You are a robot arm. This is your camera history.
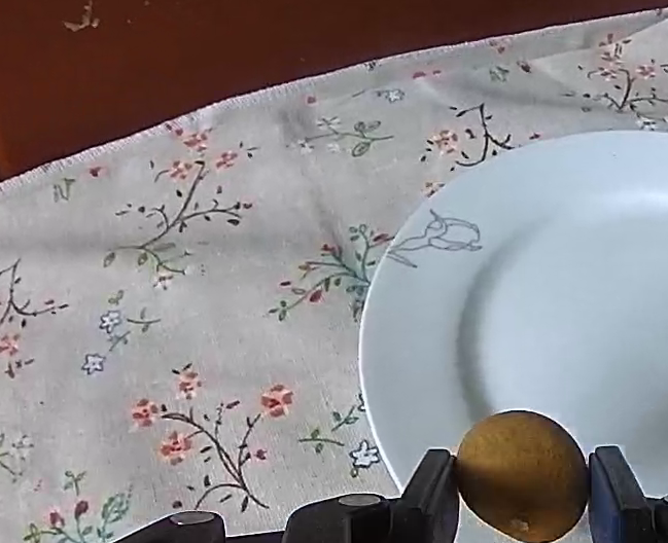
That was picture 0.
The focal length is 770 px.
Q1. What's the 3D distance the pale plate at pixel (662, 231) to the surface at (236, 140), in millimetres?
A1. 179

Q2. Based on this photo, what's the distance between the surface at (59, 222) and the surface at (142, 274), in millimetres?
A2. 56

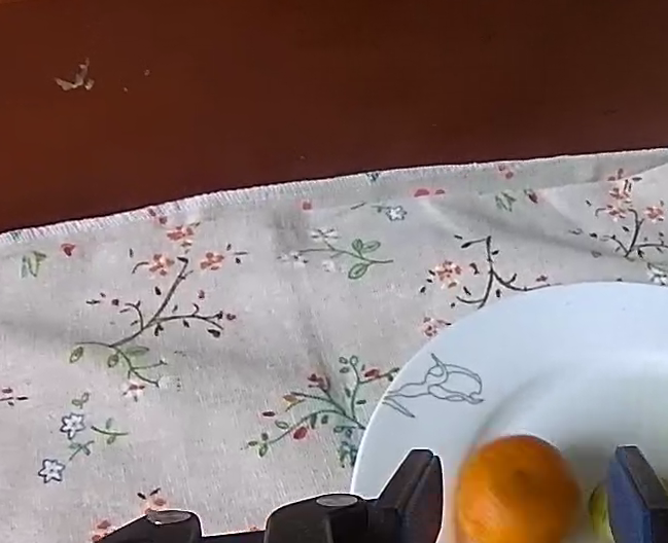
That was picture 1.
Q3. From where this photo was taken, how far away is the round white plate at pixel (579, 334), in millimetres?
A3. 265

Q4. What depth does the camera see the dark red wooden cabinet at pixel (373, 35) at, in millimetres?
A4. 287

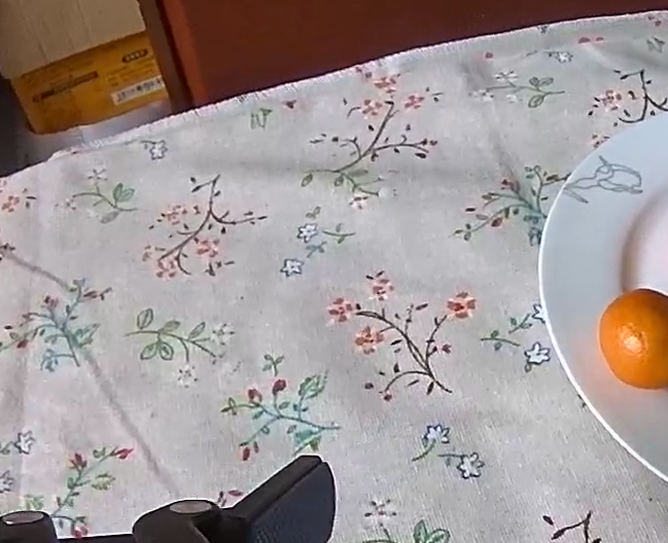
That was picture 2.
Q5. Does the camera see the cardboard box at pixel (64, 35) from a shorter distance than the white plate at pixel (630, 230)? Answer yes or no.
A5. no

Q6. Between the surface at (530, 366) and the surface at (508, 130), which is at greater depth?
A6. surface at (508, 130)

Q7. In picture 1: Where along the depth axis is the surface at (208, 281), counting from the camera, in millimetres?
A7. 289

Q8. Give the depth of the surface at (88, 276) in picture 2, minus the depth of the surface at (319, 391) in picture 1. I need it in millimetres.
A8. 73

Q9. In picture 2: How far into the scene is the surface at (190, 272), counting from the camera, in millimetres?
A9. 319

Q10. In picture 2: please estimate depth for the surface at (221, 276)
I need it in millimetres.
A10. 314

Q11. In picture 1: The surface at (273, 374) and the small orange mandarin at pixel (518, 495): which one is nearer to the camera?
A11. small orange mandarin at pixel (518, 495)

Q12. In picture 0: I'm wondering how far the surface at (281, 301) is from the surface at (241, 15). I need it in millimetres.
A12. 128

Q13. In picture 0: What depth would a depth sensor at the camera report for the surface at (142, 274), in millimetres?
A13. 286

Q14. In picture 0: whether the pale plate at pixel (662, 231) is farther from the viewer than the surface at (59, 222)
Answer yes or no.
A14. no

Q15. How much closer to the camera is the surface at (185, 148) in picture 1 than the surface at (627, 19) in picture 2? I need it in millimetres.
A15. 60

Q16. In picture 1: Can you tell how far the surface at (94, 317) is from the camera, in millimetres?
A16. 279

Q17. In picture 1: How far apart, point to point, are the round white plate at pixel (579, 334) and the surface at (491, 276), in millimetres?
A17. 43

